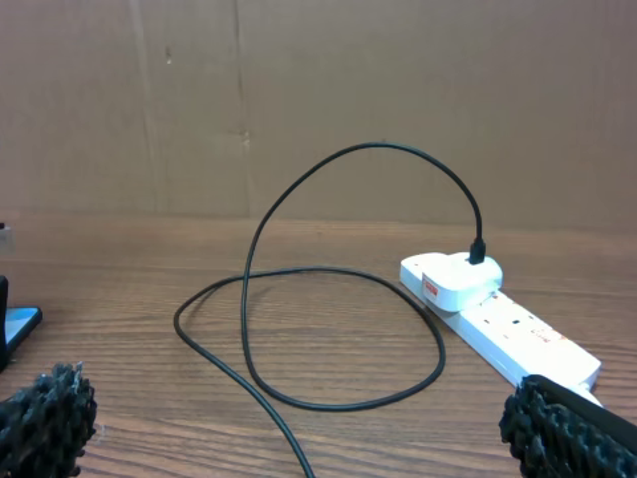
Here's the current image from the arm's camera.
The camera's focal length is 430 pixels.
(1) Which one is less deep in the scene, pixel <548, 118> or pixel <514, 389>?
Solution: pixel <514, 389>
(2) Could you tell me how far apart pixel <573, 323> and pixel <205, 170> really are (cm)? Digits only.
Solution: 49.8
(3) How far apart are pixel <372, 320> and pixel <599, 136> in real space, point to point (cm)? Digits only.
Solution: 39.7
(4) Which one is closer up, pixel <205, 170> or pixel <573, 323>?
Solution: pixel <573, 323>
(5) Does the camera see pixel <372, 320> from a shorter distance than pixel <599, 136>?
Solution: yep
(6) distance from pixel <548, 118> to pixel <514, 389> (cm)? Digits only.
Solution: 37.2
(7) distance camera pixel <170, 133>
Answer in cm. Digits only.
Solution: 61.2
